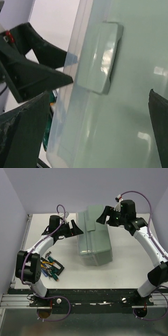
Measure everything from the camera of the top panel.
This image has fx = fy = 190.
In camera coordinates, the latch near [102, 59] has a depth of 23.1 centimeters.
